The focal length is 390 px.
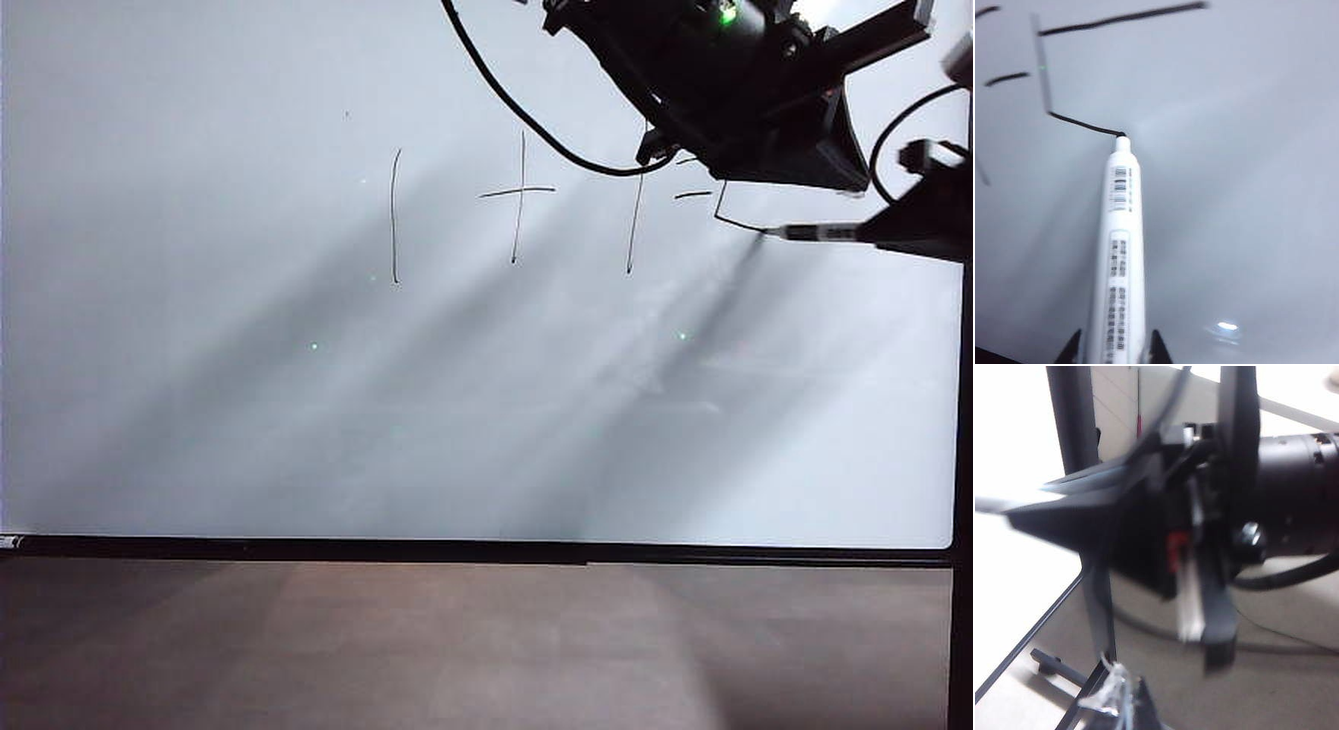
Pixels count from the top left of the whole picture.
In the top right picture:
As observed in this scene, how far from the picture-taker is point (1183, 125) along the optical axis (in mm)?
149

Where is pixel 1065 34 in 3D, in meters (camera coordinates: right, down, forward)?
(-0.035, -0.056, 0.149)

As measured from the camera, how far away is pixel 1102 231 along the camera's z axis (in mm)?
124

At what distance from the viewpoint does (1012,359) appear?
345 millimetres

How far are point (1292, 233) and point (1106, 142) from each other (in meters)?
0.086

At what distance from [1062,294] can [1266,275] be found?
13.8 centimetres

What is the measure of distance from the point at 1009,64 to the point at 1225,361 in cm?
18.8

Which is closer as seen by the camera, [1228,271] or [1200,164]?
[1200,164]

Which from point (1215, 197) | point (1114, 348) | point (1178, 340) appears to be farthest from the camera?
point (1178, 340)

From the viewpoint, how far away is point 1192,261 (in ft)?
0.610

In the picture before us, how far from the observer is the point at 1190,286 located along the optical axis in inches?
7.69

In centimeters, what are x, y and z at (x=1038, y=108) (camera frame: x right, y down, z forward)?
(-5.3, -3.3, 17.5)

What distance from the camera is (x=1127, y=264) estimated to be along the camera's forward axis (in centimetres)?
11.2

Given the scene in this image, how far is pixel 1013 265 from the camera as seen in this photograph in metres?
0.257

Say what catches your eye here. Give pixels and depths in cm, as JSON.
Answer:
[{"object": "answer", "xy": [1078, 124], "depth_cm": 17.0}, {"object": "marker pen", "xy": [1117, 265], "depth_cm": 11.1}]

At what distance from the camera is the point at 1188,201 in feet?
0.551

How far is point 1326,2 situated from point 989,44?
133 mm
